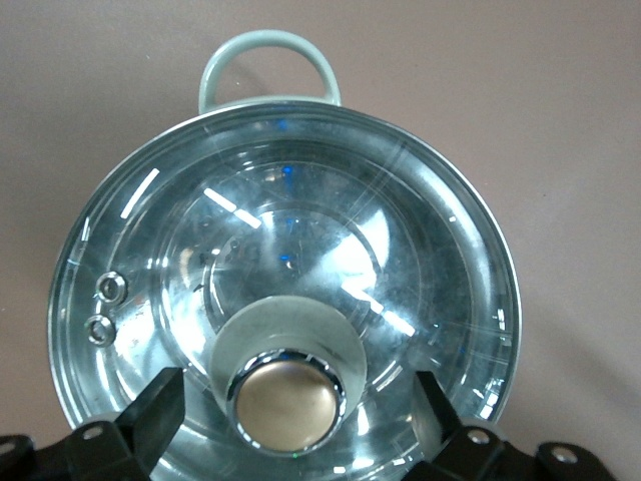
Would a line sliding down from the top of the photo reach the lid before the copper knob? Yes.
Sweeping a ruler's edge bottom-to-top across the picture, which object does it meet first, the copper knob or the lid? The copper knob.
